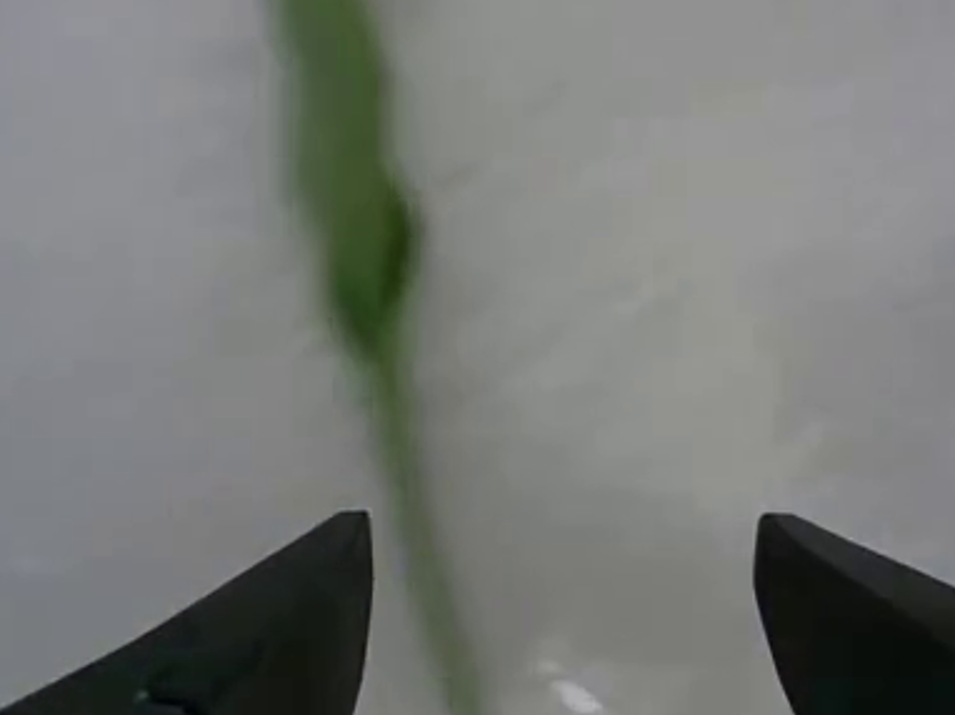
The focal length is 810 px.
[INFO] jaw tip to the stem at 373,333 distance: 8 centimeters
